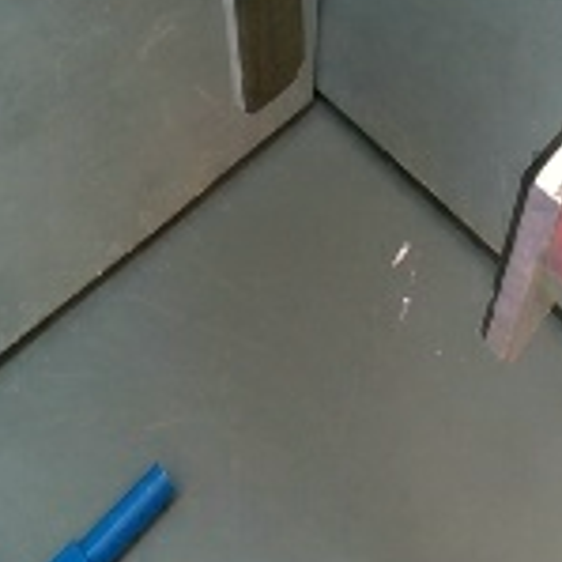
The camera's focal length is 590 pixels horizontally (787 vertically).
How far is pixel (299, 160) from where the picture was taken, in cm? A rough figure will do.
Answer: 42
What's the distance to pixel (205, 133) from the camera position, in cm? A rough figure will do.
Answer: 40
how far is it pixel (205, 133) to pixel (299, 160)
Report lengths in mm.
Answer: 66
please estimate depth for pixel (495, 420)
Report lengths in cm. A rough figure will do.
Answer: 31
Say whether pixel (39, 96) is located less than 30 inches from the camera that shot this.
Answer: Yes
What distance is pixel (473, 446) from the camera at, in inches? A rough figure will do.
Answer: 12
